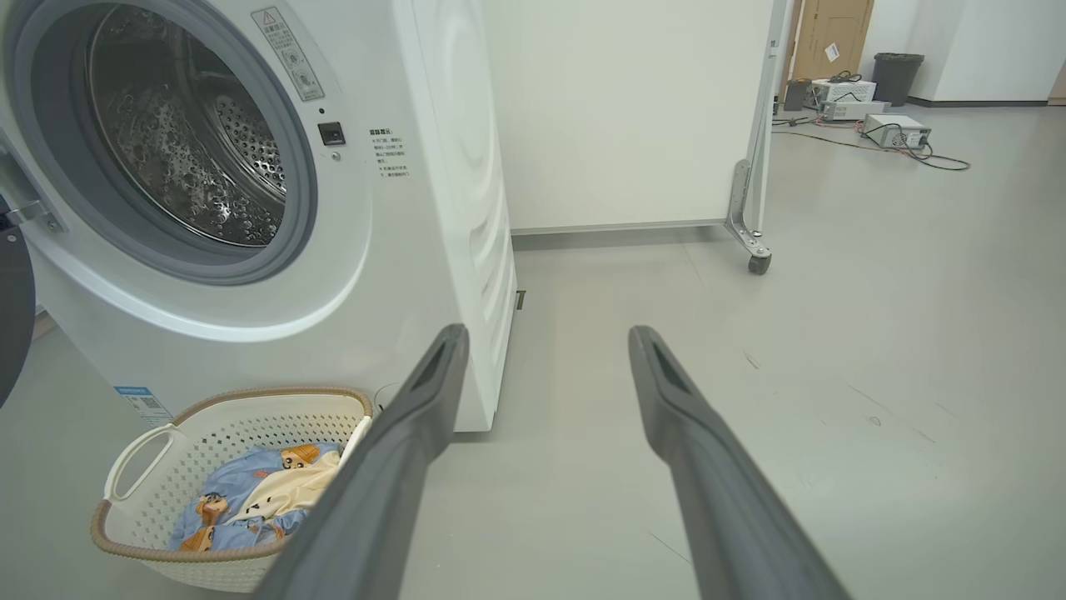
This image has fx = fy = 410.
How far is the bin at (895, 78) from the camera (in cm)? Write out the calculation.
Physical span: about 21.8 cm
Endpoints: (872, 76), (913, 81)
Span in the image = sqrt((913 - 872)^2 + (81 - 76)^2) = 41 px
Distance = focal length * physical span / span in the image = 410 * 21.8 / 41 = 218.0 cm
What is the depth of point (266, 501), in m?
0.455
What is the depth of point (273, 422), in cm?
54.2
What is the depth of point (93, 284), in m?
0.474
